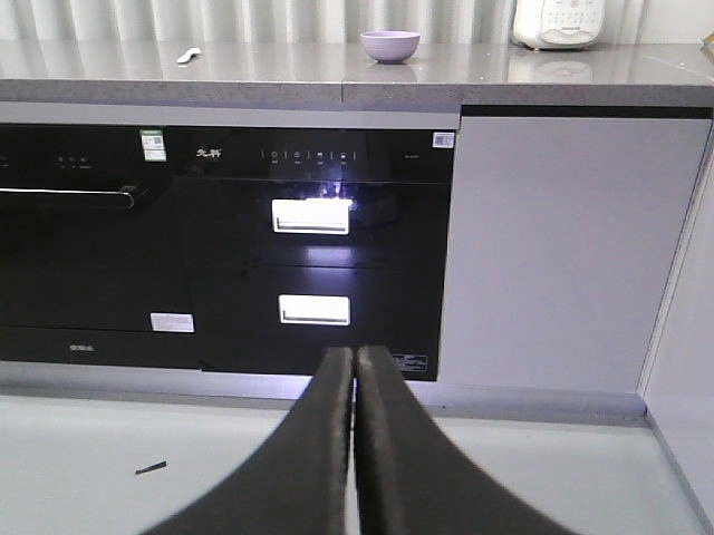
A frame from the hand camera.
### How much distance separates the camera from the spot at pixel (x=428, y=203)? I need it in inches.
44.6 in.

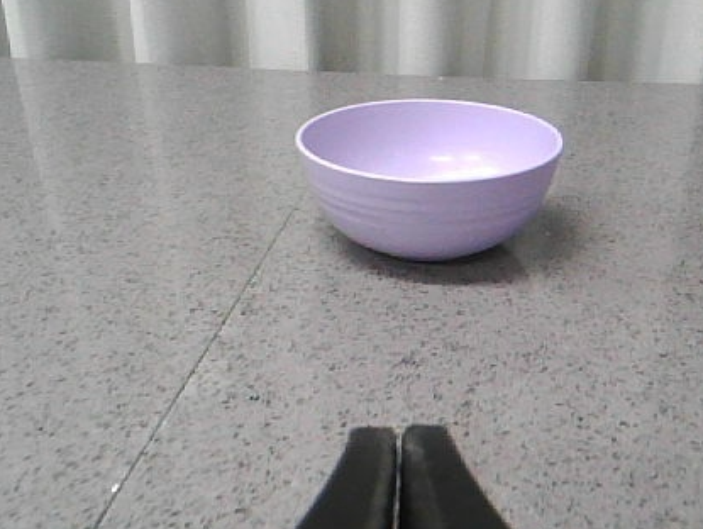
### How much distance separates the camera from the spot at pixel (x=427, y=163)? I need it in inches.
18.8 in.

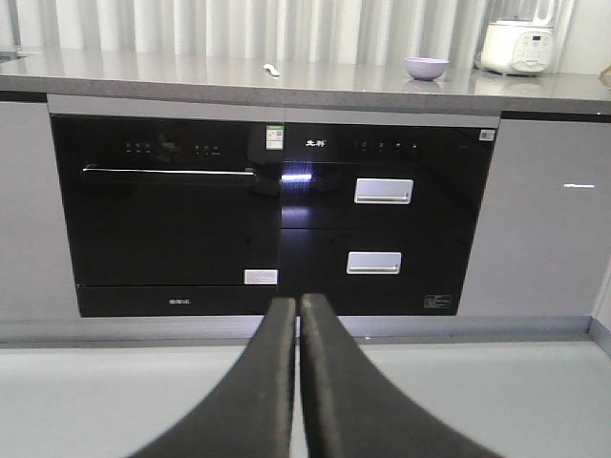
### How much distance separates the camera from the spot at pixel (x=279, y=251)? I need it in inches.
54.4 in.

